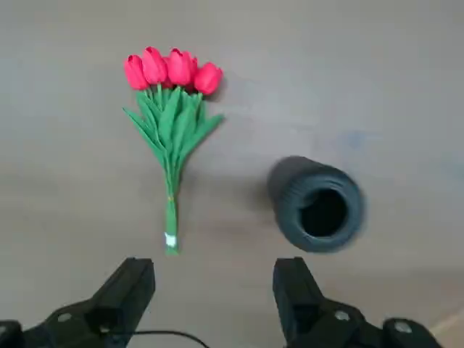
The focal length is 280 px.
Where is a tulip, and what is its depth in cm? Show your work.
Location: (133, 64)
Edge pixels: (130, 55), (140, 89)
Apparent size = √((140 − 130)² + (89 − 55)²) = 35 px
True size ≈ 4.8 cm
Distance = focal length × true size / apparent size = 280 × 4.8 / 35 = 38.4 cm
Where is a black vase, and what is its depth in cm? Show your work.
Location: (308, 181)
Edge pixels: (298, 247), (327, 165)
Apparent size = √((327 − 298)² + (247 − 165)²) = 87 px
True size ≈ 9.1 cm
Distance = focal length × true size / apparent size = 280 × 9.1 / 87 = 29.3 cm
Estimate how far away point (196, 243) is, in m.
0.507
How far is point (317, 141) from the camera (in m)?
0.469
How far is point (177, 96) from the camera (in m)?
0.383
